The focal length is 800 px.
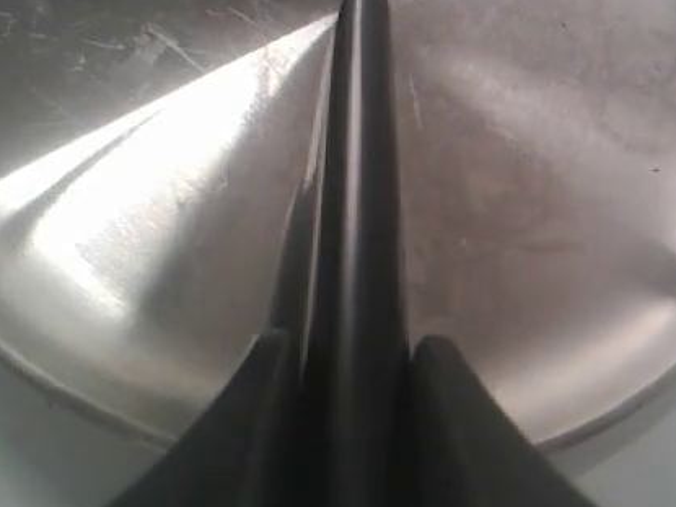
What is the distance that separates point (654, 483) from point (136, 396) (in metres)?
0.121

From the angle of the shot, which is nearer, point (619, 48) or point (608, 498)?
point (608, 498)

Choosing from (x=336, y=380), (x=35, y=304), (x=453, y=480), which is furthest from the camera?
(x=35, y=304)

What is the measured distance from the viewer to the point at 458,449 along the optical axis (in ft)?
0.274

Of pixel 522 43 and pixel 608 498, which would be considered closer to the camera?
pixel 608 498

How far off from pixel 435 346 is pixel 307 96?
0.115m

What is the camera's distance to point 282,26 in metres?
0.214

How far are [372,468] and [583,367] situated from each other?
12.7 cm

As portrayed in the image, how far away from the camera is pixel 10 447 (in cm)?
17.9

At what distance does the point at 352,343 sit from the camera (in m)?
0.110

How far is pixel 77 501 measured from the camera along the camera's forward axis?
17.7cm

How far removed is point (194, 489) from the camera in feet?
0.259

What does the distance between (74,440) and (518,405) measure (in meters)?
0.100

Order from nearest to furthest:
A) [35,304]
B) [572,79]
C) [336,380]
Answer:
[336,380] < [35,304] < [572,79]

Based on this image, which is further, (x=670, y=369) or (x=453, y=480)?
(x=670, y=369)

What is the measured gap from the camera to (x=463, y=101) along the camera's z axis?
0.218 m

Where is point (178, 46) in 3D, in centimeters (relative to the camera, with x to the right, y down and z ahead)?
(-4.2, -5.4, 20.9)

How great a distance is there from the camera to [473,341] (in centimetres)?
19.5

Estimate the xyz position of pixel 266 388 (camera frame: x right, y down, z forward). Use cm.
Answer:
(-0.8, 1.6, 9.7)

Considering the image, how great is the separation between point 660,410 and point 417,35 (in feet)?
0.382

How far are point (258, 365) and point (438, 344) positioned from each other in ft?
0.081

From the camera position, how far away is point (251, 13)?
214 mm

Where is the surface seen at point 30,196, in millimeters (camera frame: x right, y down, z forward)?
(-72, -13, 190)
